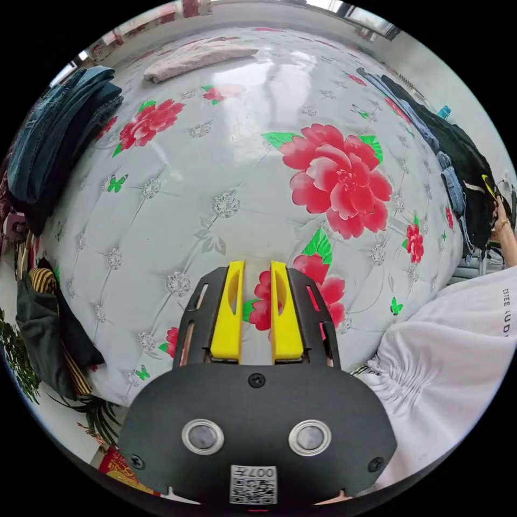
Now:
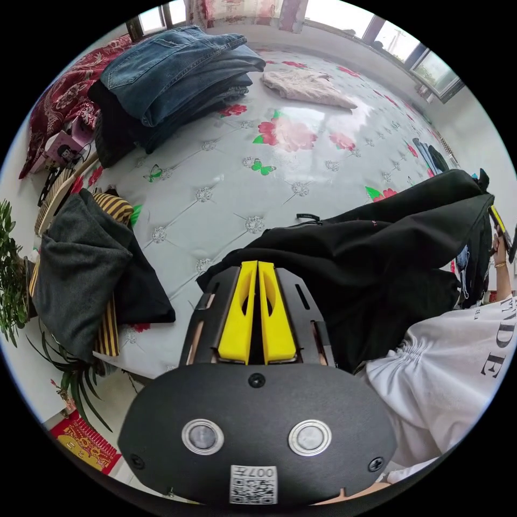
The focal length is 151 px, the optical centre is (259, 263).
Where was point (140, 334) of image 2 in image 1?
[96, 373]
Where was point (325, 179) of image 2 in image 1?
[183, 151]
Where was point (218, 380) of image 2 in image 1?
on the gripper
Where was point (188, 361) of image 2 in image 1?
on the gripper
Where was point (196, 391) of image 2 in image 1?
on the gripper
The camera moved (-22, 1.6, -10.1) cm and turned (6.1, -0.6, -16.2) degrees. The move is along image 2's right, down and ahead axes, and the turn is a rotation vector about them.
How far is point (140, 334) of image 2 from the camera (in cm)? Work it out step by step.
In image 1: (96, 373)
Lens distortion: too large to triangulate
Depth by eye ≈ 24.7 cm
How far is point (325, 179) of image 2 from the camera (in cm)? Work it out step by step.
In image 1: (183, 151)
Lens distortion: too large to triangulate
Depth by eye ≈ 30.3 cm
